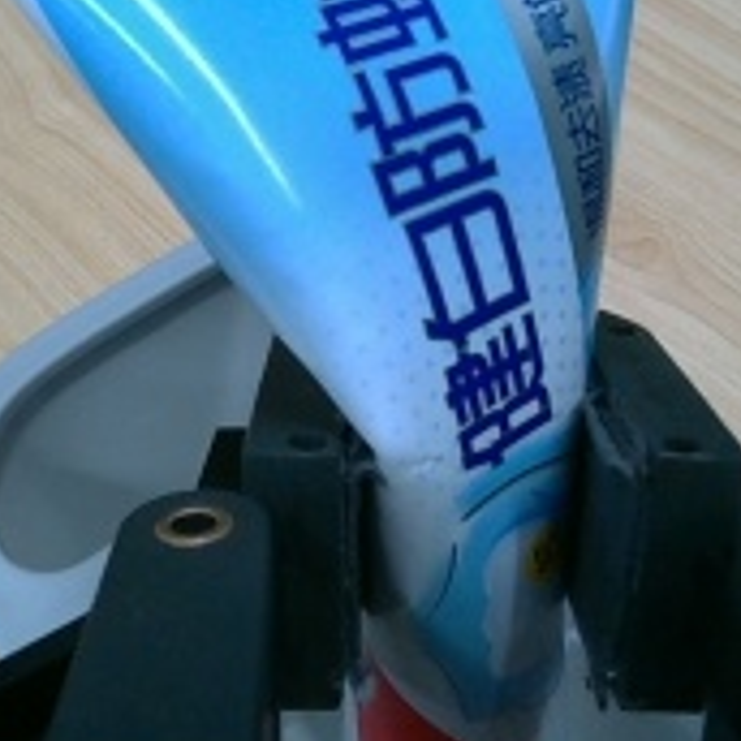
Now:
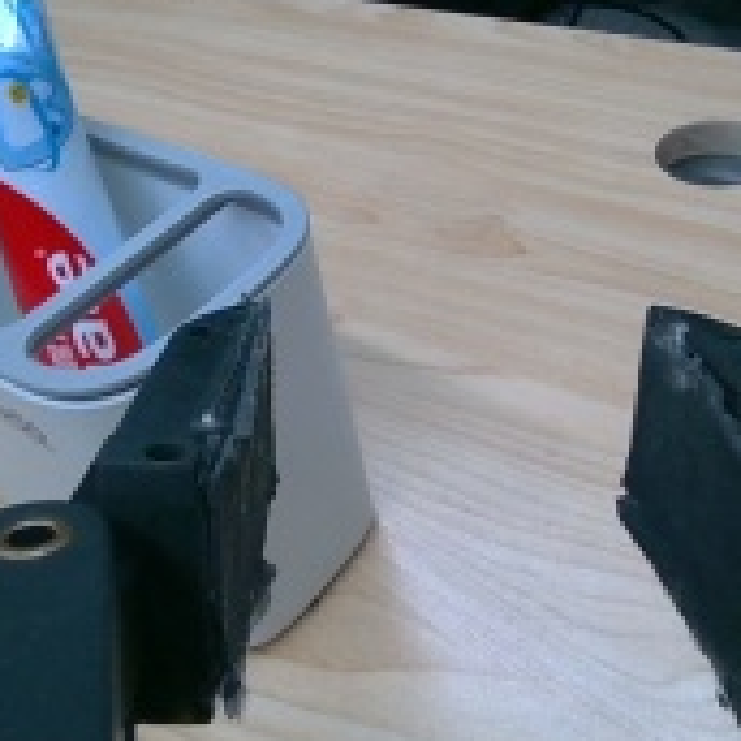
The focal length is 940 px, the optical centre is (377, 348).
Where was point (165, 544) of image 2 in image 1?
on the gripper
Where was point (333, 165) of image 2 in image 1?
[728, 229]
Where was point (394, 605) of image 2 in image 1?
out of view
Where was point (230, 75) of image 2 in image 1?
out of view
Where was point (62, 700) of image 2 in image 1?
on the gripper
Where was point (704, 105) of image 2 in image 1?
out of view
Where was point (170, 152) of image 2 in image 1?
out of view
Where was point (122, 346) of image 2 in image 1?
out of view
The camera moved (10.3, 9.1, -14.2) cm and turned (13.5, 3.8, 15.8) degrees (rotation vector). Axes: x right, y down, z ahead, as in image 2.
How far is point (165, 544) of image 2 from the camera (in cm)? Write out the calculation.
Same point in image 1: it moves with the camera, so can't triangulate
Depth by eye ≈ 7.4 cm
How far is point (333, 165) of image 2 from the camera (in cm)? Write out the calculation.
Same point in image 1: (728, 229)
Lens distortion: small
Corrected for the turn = (728, 229) rotated by (-13.5, -3.8, -15.8) degrees = (641, 369)
Disparity in x = 641 - 333 = 308 px
Pixels from centre = 641 - 377 = 264 px
Depth = (focal length × move right - pixels from centre × move ahead) / disparity = (940 × 10.3 - 264 × (-14.2)) / 308 = (9682 - (-3748.8)) / 308 = 13430.8 / 308 = 43.6 cm
